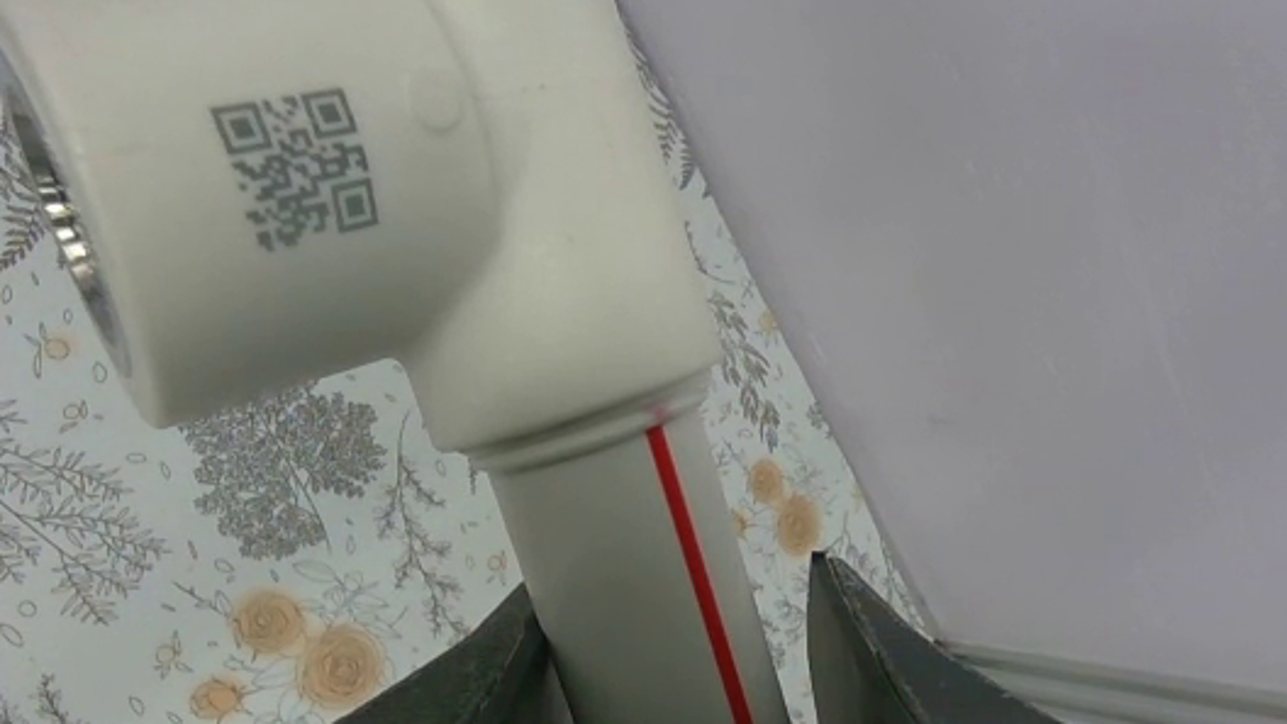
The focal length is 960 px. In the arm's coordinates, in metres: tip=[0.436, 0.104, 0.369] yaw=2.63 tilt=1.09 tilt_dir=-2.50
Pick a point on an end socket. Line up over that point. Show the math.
End socket: at (254, 159)
Where the gripper would land: (212, 547)
Offset right in the image ≈ -0.074 m (measured in the arm's xy plane; from this camera angle, the point appears right of the landing spot)
Offset up in the image ≈ 0.038 m
Image right, in the arm's axes = (cos(yaw), sin(yaw)) = (cos(2.63), sin(2.63)) = (-0.872, 0.490)
Image up, in the arm's axes = (-sin(yaw), cos(yaw)) = (-0.490, -0.872)
Move = offset right × image right + offset up × image up = -0.074 × (-0.872, 0.490) + 0.038 × (-0.490, -0.872) = (0.046, -0.069) m
Target = tip + move = (0.436, 0.104) + (0.046, -0.069) = (0.482, 0.035) m
Distance to move = √(0.046² + (-0.069)²) = 0.083 m
Lined up to begin with (within 0.02 m)? 0.083 ≥ 0.02, so no
